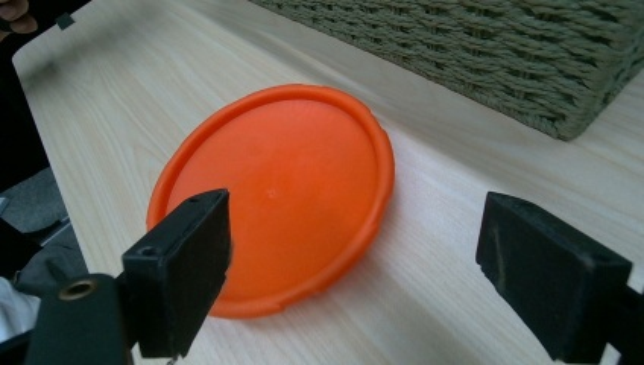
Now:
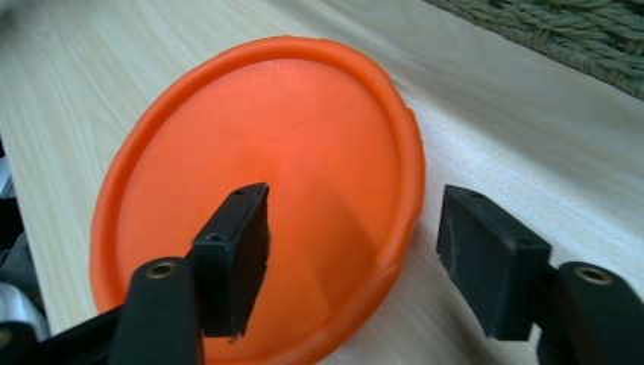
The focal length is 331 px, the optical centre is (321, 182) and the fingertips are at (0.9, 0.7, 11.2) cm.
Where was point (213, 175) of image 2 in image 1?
[238, 184]
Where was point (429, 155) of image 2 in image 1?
[397, 163]
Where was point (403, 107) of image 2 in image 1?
[380, 129]
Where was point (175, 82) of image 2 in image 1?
[207, 118]
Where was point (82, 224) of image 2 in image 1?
[127, 224]
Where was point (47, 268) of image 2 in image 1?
[96, 257]
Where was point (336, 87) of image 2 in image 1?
[333, 119]
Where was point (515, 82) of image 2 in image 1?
[455, 117]
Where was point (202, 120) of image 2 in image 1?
[228, 146]
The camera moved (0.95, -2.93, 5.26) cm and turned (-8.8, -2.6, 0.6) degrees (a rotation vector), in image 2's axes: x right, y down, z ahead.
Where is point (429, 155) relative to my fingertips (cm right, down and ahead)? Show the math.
Match in image 1: (397, 163)
Lens distortion: small
With the camera's turn undone = (397, 163) rotated by (8.8, 2.6, -0.6) degrees = (414, 110)
Parallax in y = 110 − 155 = -45 px
Pixels from centre = 110 − 182 = -72 px
Depth = (focal length × move down − pixels from centre × move ahead) ÷ parallax = (331 × (-2.93) − (-72) × 5.26) ÷ (-45) = (-969.83 − (-378.72)) ÷ (-45) = -591.11 ÷ (-45) = 13.1 cm
Right of the camera = (x − centre x) × depth ÷ focal length = (429 − 321) × 13.1 ÷ 331 = 4.3 cm
Down from the camera = (y − centre y) × depth ÷ focal length = (155 − 182) × 13.1 ÷ 331 = -1.1 cm
Offset = (right, down, depth) − fingertips = (4.3, -1.1, 13.1) − (0.9, 0.7, 11.2) = (3.4, -1.8, 1.9) cm
Between the fingers? no
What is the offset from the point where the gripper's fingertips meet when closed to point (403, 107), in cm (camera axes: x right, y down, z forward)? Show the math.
Match in image 1: (380, 129)
Lens distortion: small
With the camera's turn undone = (380, 129) rotated by (8.8, 2.6, -0.6) degrees = (397, 74)
Parallax in y = 74 − 107 = -33 px
Pixels from centre = 74 − 182 = -108 px
Depth = (focal length × move down − pixels from centre × move ahead) ÷ parallax = (331 × (-2.93) − (-108) × 5.26) ÷ (-33) = (-969.83 − (-568.08)) ÷ (-33) = -401.75 ÷ (-33) = 12.2 cm
Right of the camera = (x − centre x) × depth ÷ focal length = (403 − 321) × 12.2 ÷ 331 = 3.0 cm
Down from the camera = (y − centre y) × depth ÷ focal length = (107 − 182) × 12.2 ÷ 331 = -2.8 cm
Offset = (right, down, depth) − fingertips = (3.0, -2.8, 12.2) − (0.9, 0.7, 11.2) = (2.1, -3.5, 1.0) cm
Between the fingers? no
